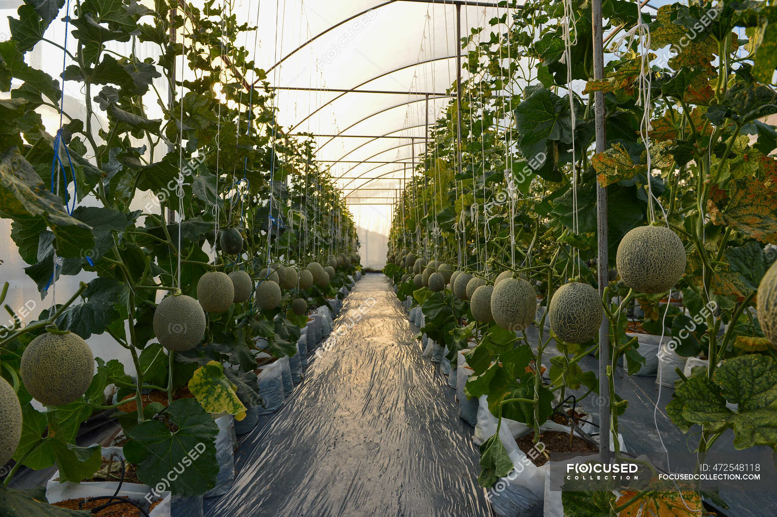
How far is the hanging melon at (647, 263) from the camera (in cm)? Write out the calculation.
Edges: (616, 259), (686, 259)
Actual span ~ 18.5 cm
Span in pixels = 686 - 616 = 70 px
Focal length ~ 430 px
Depth = focal length * actual span / span in pixels = 430 * 18.5 / 70 = 113.6 cm
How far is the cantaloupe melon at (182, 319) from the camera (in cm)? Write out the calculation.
Edges: (179, 294), (179, 351)
Actual span ~ 23.7 cm
Span in pixels = 351 - 294 = 57 px
Depth = focal length * actual span / span in pixels = 430 * 23.7 / 57 = 178.8 cm
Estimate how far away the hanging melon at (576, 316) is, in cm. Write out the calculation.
Edges: (576, 282), (576, 343)
Actual span ~ 20.1 cm
Span in pixels = 343 - 282 = 61 px
Depth = focal length * actual span / span in pixels = 430 * 20.1 / 61 = 141.7 cm
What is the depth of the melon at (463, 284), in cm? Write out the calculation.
Edges: (465, 272), (459, 299)
Actual span ~ 22.7 cm
Span in pixels = sqrt((465 - 459)**2 + (299 - 272)**2) = 28 px
Depth = focal length * actual span / span in pixels = 430 * 22.7 / 28 = 348.6 cm
